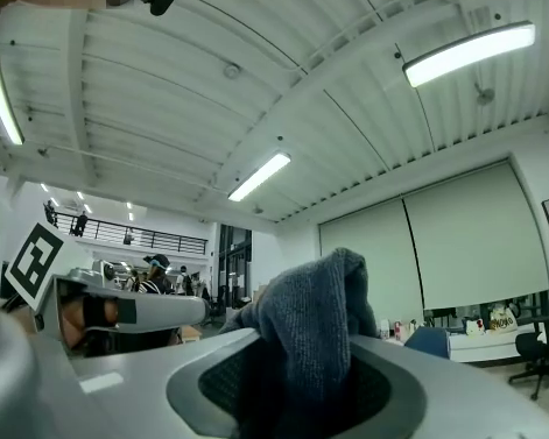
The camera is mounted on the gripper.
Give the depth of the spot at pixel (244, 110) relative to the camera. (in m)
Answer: 1.690 m
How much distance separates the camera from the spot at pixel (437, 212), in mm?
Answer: 1907 mm
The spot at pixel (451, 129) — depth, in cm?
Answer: 146.2 cm
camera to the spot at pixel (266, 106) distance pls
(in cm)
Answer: 165.2 cm
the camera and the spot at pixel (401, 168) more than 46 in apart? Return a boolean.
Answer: True
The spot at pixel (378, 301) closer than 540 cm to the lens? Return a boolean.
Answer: True
